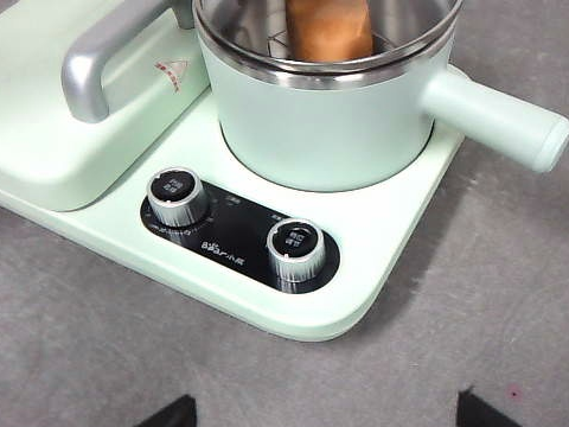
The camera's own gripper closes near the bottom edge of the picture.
Q: Ignoring left-right and up-down, how far ahead of the fingers along the approach axis is the pot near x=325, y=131? Use a full sentence.
A: Looking down the gripper's axis, the fingertips are behind the pot by 21.1 cm.
Q: how far sideways is the potatoes from the tool tip
Use a full sentence.
A: The side offset from the fingertips to the potatoes works out to 0.3 cm to the right.
Q: To aim the TCP right at the potatoes, is that up or down in the image? Use a full sentence.
A: In my own camera frame, to point at the potatoes I have to go up.
Q: In the direction the gripper is pointing, how far off is the potatoes? Use a full sentence.
A: The axial distance from the jaws to the potatoes is 24.6 cm.
